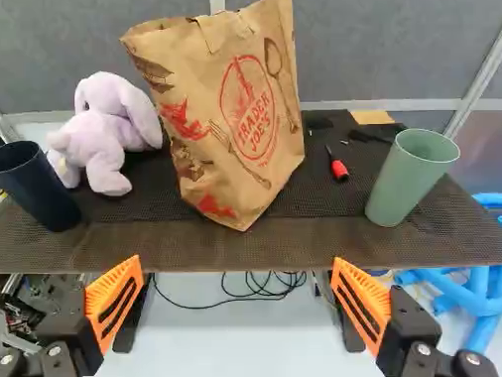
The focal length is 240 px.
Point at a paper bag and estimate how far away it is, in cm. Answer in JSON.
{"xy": [238, 116], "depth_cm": 43.7}
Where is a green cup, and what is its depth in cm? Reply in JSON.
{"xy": [407, 187], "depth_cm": 39.2}
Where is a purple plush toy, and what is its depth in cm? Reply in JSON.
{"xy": [101, 136], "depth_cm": 52.6}
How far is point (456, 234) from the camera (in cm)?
45.7
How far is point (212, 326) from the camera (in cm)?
96.7
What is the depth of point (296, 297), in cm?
104.2
